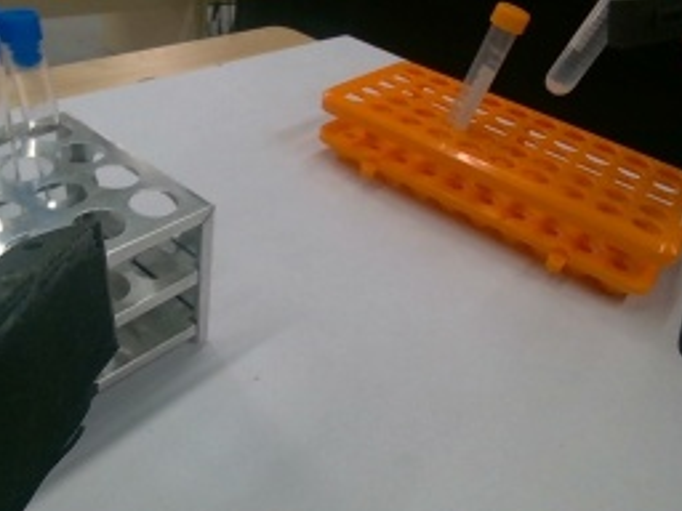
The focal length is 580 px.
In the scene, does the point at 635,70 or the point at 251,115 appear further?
the point at 635,70

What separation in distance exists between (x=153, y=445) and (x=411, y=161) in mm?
252

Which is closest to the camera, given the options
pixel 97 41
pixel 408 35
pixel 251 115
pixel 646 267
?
pixel 646 267

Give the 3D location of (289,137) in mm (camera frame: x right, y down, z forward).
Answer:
(-40, -91, 441)

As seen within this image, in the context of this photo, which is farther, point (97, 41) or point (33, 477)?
point (97, 41)

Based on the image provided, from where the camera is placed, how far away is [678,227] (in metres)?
0.333

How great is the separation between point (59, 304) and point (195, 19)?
1.940 m

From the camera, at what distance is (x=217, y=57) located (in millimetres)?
597

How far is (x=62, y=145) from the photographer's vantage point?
240mm

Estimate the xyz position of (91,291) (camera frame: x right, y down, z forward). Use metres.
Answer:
(-0.035, 0.005, 0.081)

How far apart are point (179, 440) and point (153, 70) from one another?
1.370 feet

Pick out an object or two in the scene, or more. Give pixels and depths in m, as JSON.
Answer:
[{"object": "orange rack", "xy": [518, 174], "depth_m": 0.351}]

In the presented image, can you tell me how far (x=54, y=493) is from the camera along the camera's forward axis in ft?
0.663

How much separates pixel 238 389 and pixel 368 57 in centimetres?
46.2

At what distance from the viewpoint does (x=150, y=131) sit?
412 millimetres

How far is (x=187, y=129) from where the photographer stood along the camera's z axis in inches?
16.70

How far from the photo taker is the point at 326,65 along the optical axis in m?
0.577

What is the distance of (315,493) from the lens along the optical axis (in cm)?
22.1
